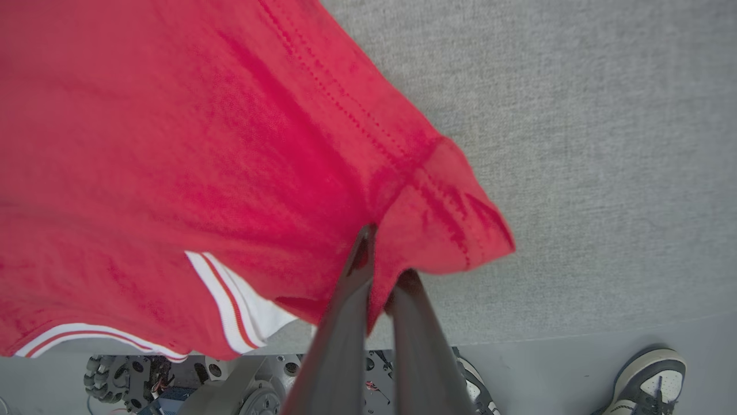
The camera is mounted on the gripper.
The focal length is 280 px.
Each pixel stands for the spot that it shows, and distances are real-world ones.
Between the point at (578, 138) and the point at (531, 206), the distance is 3.3 cm.
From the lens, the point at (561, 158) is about 11.5 cm away.
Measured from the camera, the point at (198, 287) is 16.1 cm away.
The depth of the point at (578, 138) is 11.3 cm.
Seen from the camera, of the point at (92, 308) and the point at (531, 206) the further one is the point at (92, 308).
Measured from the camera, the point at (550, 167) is 11.6 cm away.
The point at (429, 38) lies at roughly 11.0 cm from the camera.
